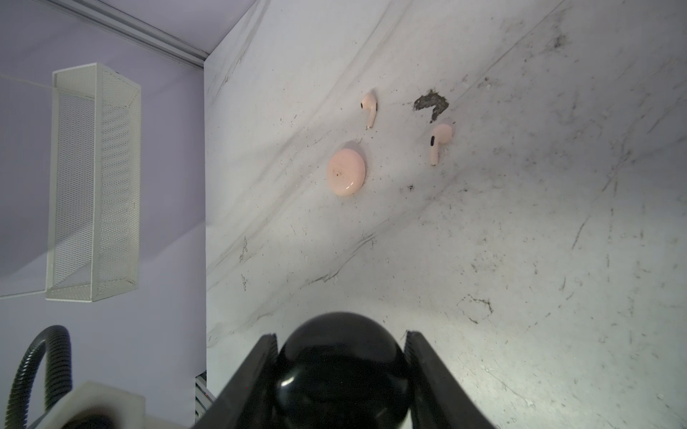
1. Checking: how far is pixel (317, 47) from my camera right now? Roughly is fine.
Roughly 32 centimetres.
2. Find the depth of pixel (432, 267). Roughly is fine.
Roughly 22 centimetres.
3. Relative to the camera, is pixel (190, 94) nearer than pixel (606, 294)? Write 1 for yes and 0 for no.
0
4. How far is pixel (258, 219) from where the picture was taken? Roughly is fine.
Roughly 41 centimetres.
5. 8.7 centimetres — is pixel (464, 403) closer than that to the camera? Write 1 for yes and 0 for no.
1
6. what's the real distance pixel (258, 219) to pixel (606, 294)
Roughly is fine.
Roughly 40 centimetres.
